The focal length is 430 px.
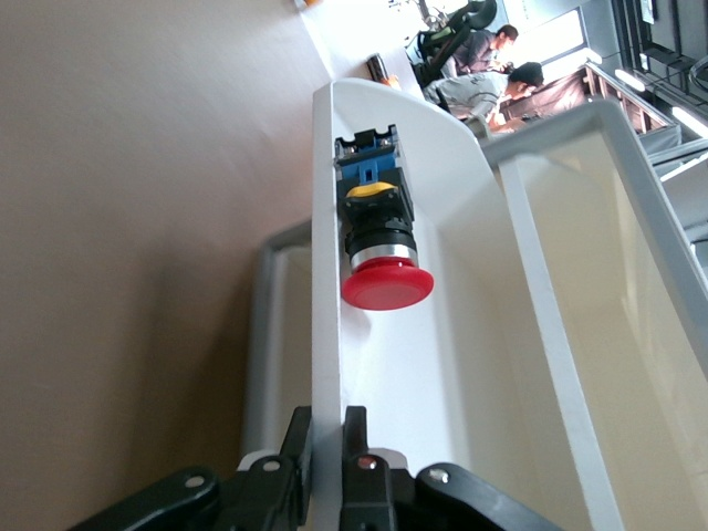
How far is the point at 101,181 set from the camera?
0.255 m

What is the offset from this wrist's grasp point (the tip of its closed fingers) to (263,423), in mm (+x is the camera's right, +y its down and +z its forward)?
(-55, 44, 134)

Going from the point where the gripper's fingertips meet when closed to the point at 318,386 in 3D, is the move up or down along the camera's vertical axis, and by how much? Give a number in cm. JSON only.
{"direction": "up", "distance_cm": 2.2}

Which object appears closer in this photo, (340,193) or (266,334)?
(340,193)

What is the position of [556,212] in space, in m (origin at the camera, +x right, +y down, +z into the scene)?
(0.154, -0.044, 0.330)

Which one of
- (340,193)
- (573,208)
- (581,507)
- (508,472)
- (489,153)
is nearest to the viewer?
(340,193)

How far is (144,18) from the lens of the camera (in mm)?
327

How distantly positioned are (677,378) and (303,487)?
10.67 inches

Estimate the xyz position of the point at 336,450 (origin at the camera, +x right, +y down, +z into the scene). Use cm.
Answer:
(-0.7, 5.8, 13.8)

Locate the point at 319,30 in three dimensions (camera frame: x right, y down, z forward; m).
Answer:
(-0.061, -0.381, 0.677)

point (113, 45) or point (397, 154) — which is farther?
point (113, 45)

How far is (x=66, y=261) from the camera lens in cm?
22.4

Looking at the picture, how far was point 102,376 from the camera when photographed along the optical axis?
22.4cm

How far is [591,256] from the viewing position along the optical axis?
37.9 cm

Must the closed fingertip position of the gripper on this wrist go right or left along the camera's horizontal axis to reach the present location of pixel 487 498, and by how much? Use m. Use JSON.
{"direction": "right", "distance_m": 0.041}

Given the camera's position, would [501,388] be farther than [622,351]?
No

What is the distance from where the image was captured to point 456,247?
334mm

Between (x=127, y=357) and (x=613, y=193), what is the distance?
34.1 centimetres

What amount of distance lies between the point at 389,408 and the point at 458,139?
17.1 centimetres

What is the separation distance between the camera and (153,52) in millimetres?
325

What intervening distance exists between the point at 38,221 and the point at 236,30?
322mm

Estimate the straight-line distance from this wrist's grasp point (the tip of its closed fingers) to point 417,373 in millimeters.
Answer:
85

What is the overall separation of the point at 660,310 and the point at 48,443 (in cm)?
32.7

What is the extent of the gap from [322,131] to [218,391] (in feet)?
0.619

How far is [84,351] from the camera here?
21.9cm

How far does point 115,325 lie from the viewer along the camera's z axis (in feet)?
0.782

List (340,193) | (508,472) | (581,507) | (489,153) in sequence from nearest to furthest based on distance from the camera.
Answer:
(340,193), (581,507), (508,472), (489,153)
